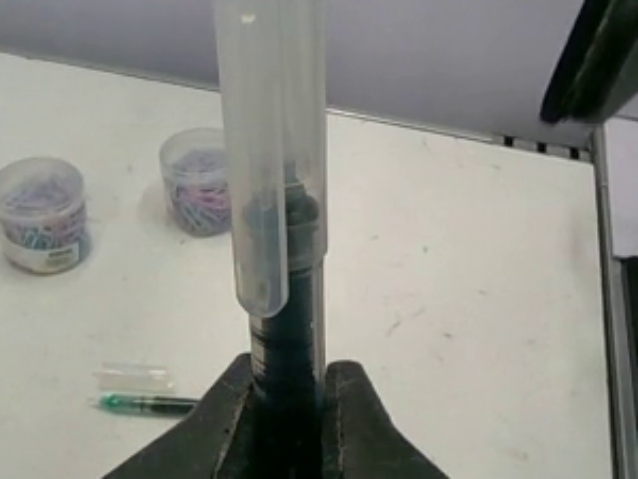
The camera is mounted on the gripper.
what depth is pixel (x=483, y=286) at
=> 587 millimeters
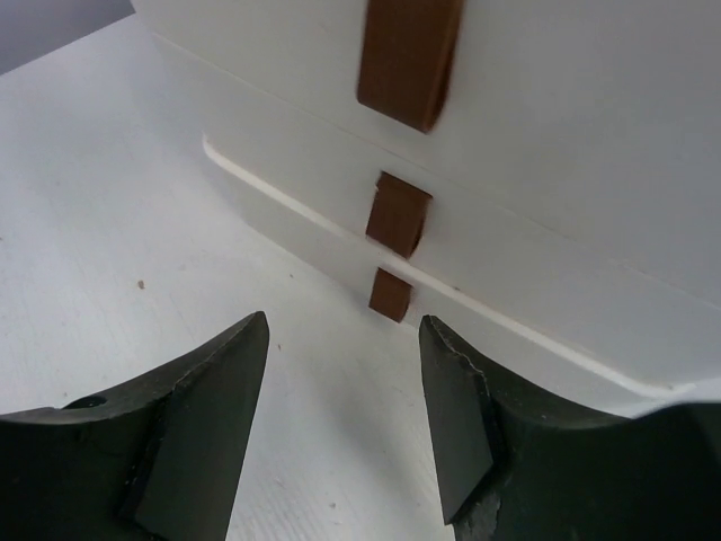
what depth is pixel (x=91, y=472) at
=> 55 millimeters
